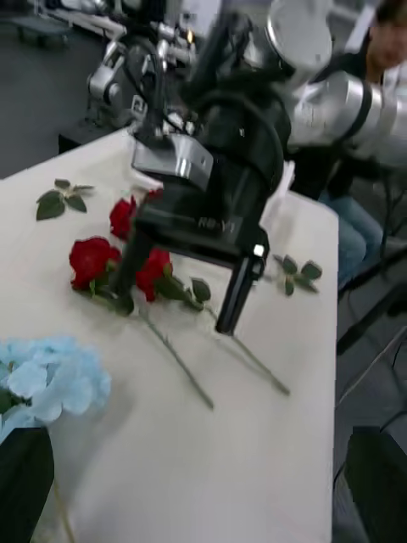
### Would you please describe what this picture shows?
A black robotic gripper hovers over a white table with red roses, loose green leaves and light blue flowers on it, while a person sits in the background.

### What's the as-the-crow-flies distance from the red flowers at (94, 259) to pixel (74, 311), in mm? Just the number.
83

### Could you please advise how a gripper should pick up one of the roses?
Gently, by the stem

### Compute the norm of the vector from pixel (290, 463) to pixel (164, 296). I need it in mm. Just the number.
293

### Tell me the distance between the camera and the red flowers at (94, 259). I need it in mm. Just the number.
490

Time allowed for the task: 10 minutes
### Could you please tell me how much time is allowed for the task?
10 minutes

